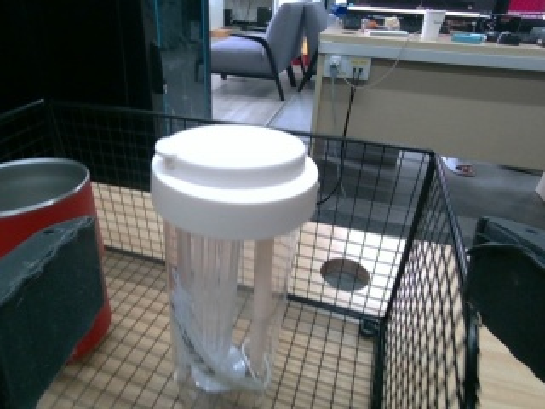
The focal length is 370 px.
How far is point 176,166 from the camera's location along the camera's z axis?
0.164 meters

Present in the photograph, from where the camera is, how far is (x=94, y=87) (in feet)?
4.171

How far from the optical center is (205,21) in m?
1.702

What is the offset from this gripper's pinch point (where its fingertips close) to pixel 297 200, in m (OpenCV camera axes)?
(0.009, -0.010, 0.054)

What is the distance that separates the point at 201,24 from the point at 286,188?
1757 mm

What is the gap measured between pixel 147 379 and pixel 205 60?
1.753 m

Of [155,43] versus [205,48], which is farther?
[205,48]

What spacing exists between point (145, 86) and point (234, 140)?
4.239 ft

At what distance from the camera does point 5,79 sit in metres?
1.208

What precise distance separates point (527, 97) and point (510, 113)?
0.065 meters

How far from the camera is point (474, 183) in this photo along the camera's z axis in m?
1.976

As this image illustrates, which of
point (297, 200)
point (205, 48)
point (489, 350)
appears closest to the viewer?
point (297, 200)

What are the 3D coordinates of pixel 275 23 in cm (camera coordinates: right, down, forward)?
(1.7, -141.6, 288.6)

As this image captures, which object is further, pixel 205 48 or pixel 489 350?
pixel 205 48

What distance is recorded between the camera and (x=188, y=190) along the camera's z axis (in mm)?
158

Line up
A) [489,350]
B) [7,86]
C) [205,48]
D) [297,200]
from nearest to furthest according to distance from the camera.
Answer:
[297,200], [489,350], [7,86], [205,48]

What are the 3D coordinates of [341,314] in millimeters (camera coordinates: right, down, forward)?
(61, 98, 332)

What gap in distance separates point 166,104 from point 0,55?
0.580 metres

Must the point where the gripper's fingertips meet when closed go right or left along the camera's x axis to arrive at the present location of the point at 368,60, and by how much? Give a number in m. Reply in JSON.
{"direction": "right", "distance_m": 0.340}

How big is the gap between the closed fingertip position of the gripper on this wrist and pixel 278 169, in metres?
0.059

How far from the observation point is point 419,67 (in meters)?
1.317

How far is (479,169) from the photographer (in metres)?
2.117

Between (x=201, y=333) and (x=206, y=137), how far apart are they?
0.107m

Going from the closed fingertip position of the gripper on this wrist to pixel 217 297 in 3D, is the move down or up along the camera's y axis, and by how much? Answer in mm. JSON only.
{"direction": "down", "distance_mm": 39}

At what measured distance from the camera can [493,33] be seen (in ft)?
4.590

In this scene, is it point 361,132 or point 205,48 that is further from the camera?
point 205,48

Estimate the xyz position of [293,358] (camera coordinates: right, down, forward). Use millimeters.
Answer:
(16, 121, 289)
